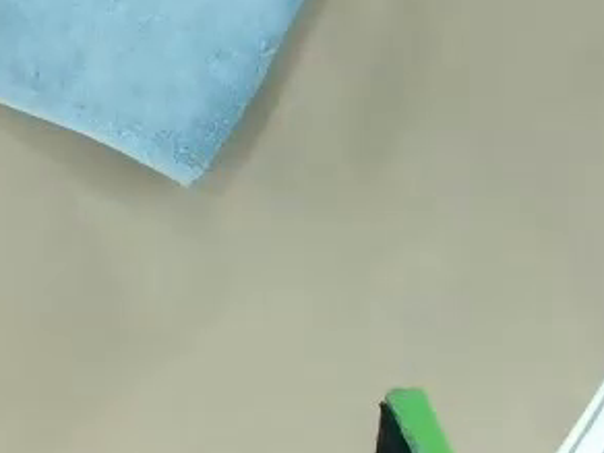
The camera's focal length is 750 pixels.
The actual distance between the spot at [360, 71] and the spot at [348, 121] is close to 2.3 centimeters.
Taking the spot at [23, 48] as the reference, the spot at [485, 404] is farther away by 5.2 centimeters.
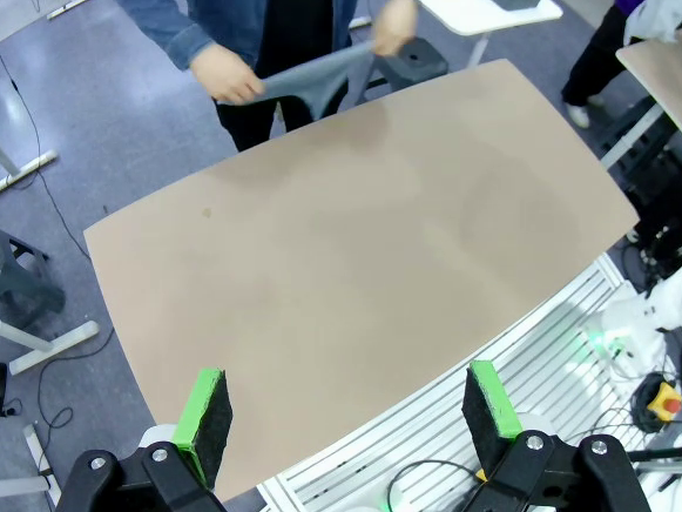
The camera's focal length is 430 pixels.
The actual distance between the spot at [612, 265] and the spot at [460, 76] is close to 66.8 centimeters.
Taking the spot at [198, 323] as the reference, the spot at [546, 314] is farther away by 21.6 centimeters.
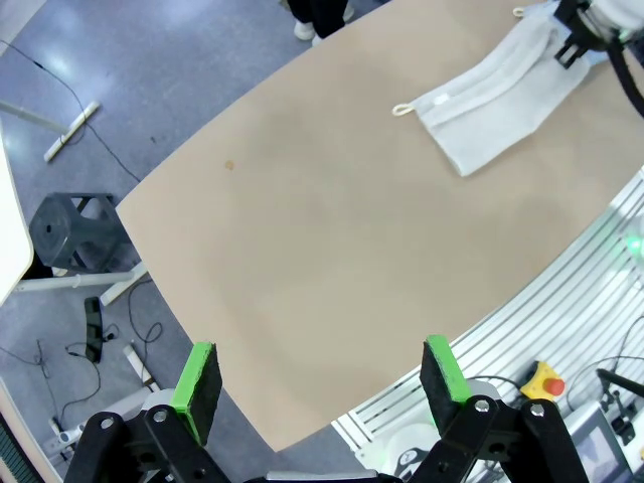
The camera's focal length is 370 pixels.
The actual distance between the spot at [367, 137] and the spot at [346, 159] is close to 5.6 centimeters.
